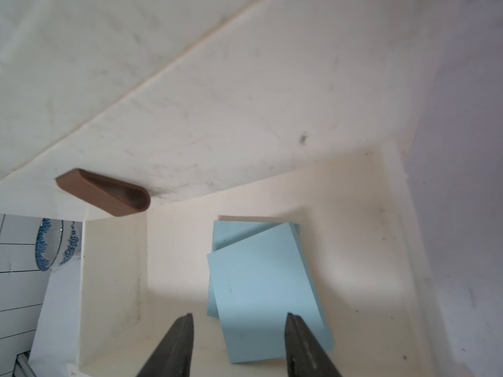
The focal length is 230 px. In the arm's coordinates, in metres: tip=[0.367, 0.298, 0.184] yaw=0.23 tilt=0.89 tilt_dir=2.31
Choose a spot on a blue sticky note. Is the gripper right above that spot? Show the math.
Blue sticky note: at (268, 298)
Spot straight below the gripper: (289, 308)
Offset right in the picture ~ -0.014 m
Offset up in the picture ~ 0.004 m
Picture right, in the arm's axes = (cos(yaw), sin(yaw)) = (cos(0.23), sin(0.23)) = (0.974, 0.228)
Picture up, in the arm's axes = (-sin(yaw), cos(yaw)) = (-0.228, 0.974)
Move = offset right * picture right + offset up * picture up = -0.014 * (0.974, 0.228) + 0.004 * (-0.228, 0.974) = (-0.015, 0.001) m
Target = tip + move = (0.367, 0.298) + (-0.015, 0.001) = (0.352, 0.299) m
Distance to move = sqrt((-0.015)**2 + 0.001**2) = 0.015 m
Lined up (within 0.02 m)? 0.015 < 0.02, so yes
